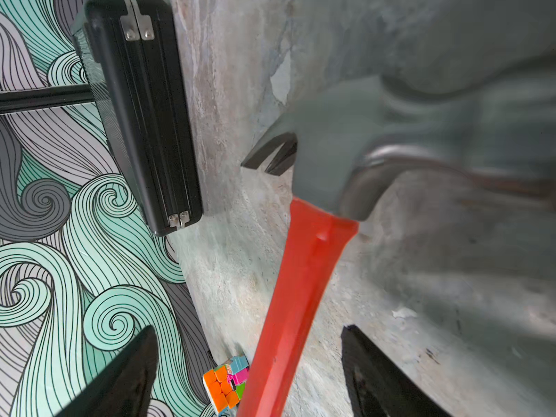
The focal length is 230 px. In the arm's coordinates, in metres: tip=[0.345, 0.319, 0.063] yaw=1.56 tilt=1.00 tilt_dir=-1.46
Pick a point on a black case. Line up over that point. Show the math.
Black case: pixel (133, 70)
Spot straight below the gripper: (336, 279)
Error right in the image ≈ -0.181 m
Error up in the image ≈ 0.079 m
Image right, in the arm's axes = (cos(yaw), sin(yaw)) = (cos(1.56), sin(1.56)) = (0.011, 1.000)
Image up, in the arm's axes = (-sin(yaw), cos(yaw)) = (-1.000, 0.011)
Move = error right × image right + error up × image up = -0.181 × (0.011, 1.000) + 0.079 × (-1.000, 0.011) = (-0.081, -0.180) m
Target = tip + move = (0.345, 0.319) + (-0.081, -0.180) = (0.264, 0.139) m
Distance to move = √((-0.081)² + (-0.180)²) = 0.197 m
Lined up before moving (within 0.02 m)? 0.197 ≥ 0.02, so no
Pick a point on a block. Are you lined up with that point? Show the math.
Block: pixel (233, 395)
Spot straight below the gripper: (336, 279)
Error right in the image ≈ -0.096 m
Error up in the image ≈ -0.322 m
Image right, in the arm's axes = (cos(yaw), sin(yaw)) = (cos(1.56), sin(1.56)) = (0.011, 1.000)
Image up, in the arm's axes = (-sin(yaw), cos(yaw)) = (-1.000, 0.011)
Move = error right × image right + error up × image up = -0.096 × (0.011, 1.000) + (-0.322) × (-1.000, 0.011) = (0.321, -0.100) m
Target = tip + move = (0.345, 0.319) + (0.321, -0.100) = (0.666, 0.219) m
Distance to move = √(0.321² + (-0.100)²) = 0.336 m
Lined up (within 0.02 m)? 0.336 ≥ 0.02, so no
